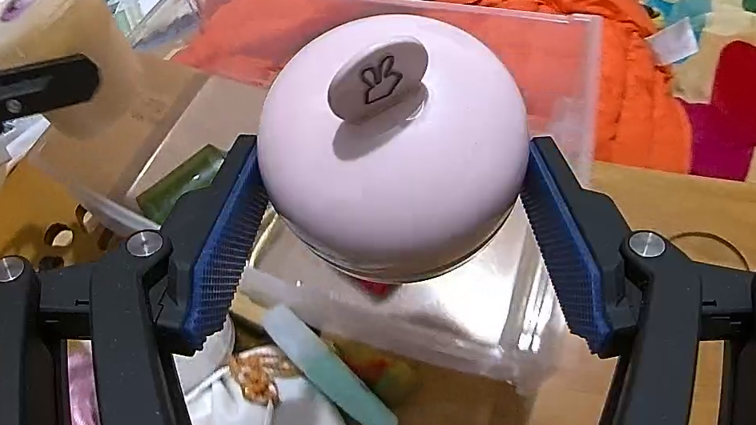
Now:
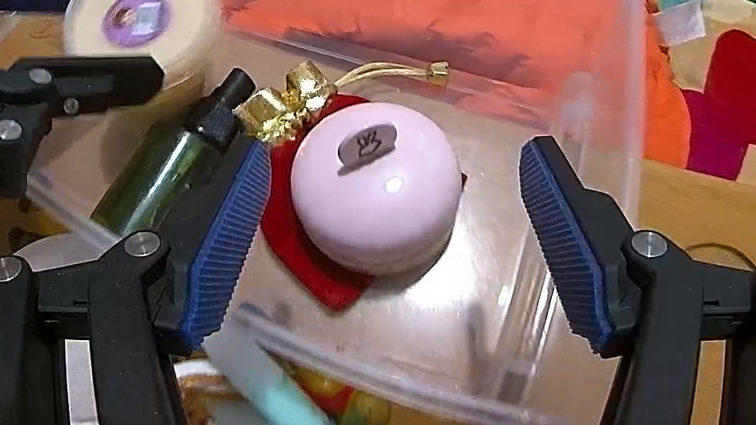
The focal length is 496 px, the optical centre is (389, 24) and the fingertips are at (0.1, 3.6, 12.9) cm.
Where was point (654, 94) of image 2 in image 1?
[650, 110]
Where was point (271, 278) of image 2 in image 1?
[308, 273]
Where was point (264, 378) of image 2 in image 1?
[314, 352]
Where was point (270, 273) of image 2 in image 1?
[307, 269]
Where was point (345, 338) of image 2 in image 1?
[379, 324]
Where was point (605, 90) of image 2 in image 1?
[586, 111]
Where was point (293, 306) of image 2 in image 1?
[333, 296]
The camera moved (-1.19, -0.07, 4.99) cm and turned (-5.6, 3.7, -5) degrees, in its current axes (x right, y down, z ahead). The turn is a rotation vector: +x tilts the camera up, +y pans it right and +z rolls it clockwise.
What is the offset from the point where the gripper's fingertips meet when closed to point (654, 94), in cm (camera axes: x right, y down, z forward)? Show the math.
Same point in image 1: (650, 110)
Lens distortion: large, but it has little effect on this depth
With the camera's turn undone = (650, 110) rotated by (5.6, -3.7, 5) degrees = (601, 79)
Parallax in x = 601 - 654 = -53 px
Pixels from centre = 601 - 389 = 212 px
Depth = (focal length * move right - pixels from centre * move ahead) / parallax = (496 * (-1.19) - 212 * 4.99) / (-53) = (-590.24 - 1057.88) / (-53) = -1648.12 / (-53) = 31.1 cm
Right of the camera ~ 18.6 cm
Down from the camera ~ 5.0 cm
Offset = (right, down, depth) - fingertips = (18.6, 5.0, 31.1) - (0.1, 3.6, 12.9) = (18.5, 1.4, 18.2) cm
Would closing now pinch that exact spot? no
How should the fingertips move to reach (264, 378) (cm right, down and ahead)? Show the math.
Same point in image 1: (314, 352)
Lens distortion: too large to triangulate
Estimated depth ~ 11.8 cm
Right of the camera ~ -3.8 cm
Down from the camera ~ 10.7 cm
Offset = (right, down, depth) - fingertips = (-3.8, 10.7, 11.8) - (0.1, 3.6, 12.9) = (-3.9, 7.1, -1.1) cm
Would closing now pinch that exact spot? no
